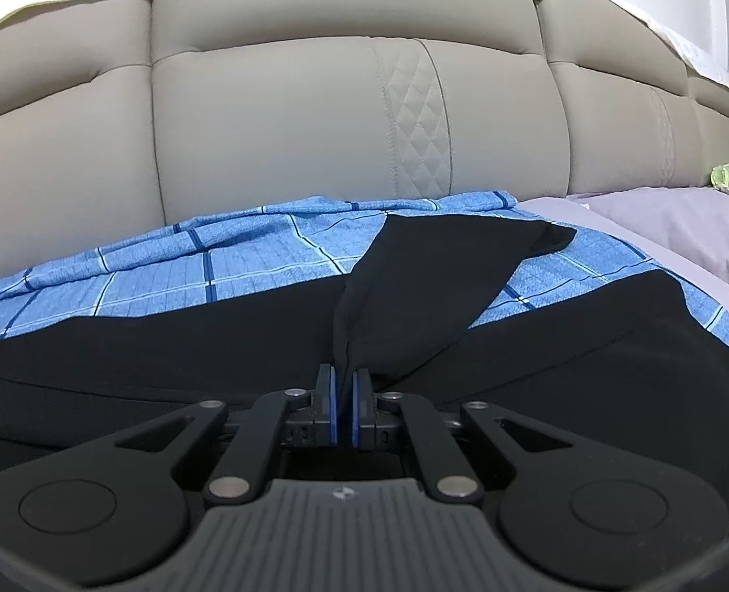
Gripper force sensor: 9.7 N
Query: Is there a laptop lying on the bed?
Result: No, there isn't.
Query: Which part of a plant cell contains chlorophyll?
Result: The chloroplasts.
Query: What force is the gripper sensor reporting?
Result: The gripper force sensor reports 9.7 N.
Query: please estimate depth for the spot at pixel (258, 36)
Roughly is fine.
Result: The distance between the lens and the spot at pixel (258, 36) is 433 mm.
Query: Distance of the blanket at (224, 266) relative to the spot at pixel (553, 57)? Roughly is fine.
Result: Between the spot at pixel (553, 57) and the blanket at (224, 266), the distance is 719 mm.
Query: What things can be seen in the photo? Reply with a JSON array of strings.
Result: ["padded headboard", "checked fabric", "dark garment or cloth", "lilac bedding", "gripper"]
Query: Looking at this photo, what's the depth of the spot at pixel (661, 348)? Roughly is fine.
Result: Along the camera's viewing axis, the spot at pixel (661, 348) is 224 mm out.
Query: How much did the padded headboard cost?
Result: The photo can't tell me that.
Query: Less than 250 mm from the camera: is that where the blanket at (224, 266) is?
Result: no
